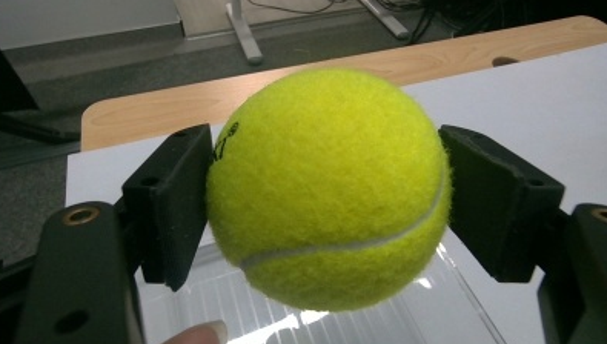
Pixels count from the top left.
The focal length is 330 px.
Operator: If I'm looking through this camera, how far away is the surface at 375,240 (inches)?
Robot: approx. 3.1 inches
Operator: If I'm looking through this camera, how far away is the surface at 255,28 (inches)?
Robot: approx. 69.0 inches
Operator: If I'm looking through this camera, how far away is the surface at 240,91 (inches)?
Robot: approx. 16.1 inches
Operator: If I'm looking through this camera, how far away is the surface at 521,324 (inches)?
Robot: approx. 9.1 inches
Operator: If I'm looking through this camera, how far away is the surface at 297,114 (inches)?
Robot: approx. 3.3 inches
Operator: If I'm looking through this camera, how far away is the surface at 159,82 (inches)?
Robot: approx. 57.0 inches
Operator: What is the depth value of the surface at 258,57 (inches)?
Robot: approx. 60.4 inches
